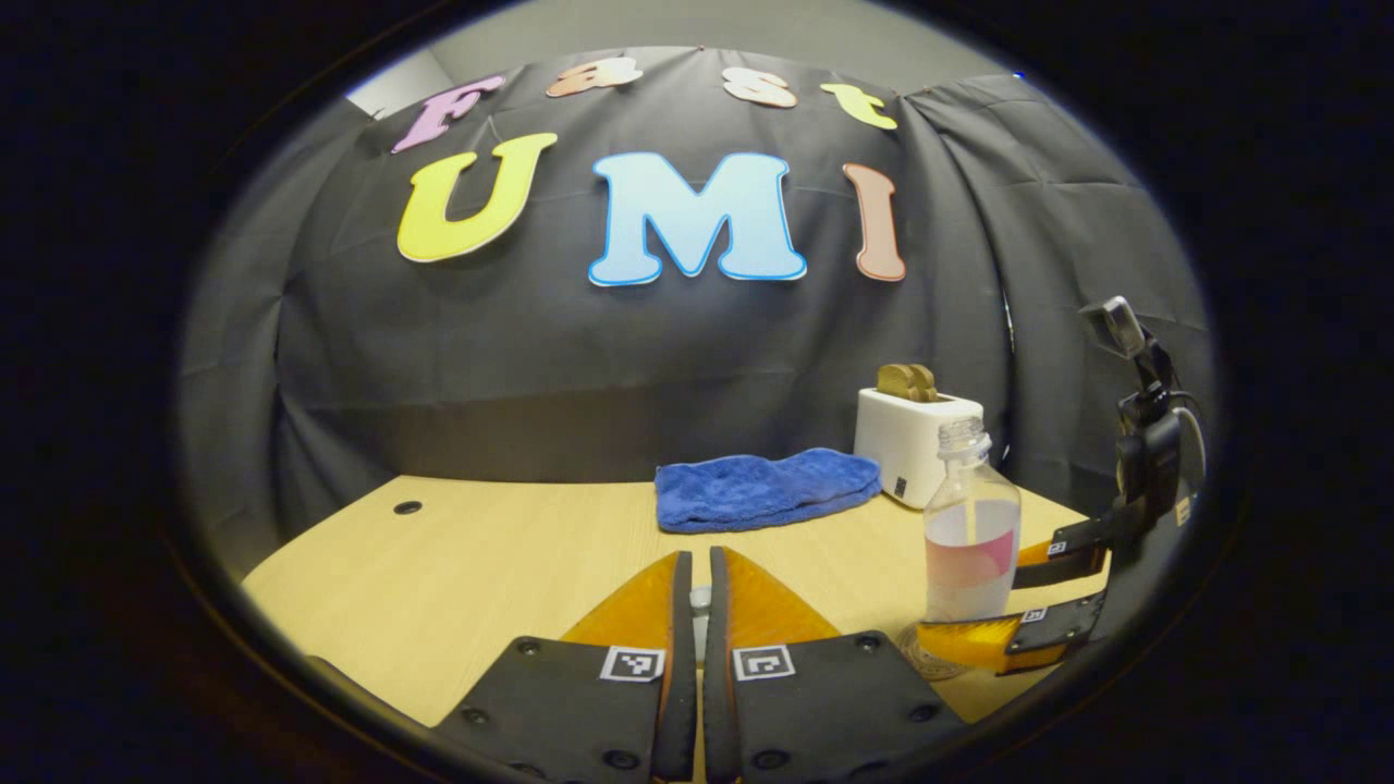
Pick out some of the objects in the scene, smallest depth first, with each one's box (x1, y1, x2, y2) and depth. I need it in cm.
1. white toaster: [854, 389, 983, 509], 49.0 cm
2. blue towel: [655, 448, 881, 532], 54.2 cm
3. colorful letter: [588, 152, 807, 286], 56.1 cm
4. colorful letter: [843, 163, 906, 281], 65.1 cm

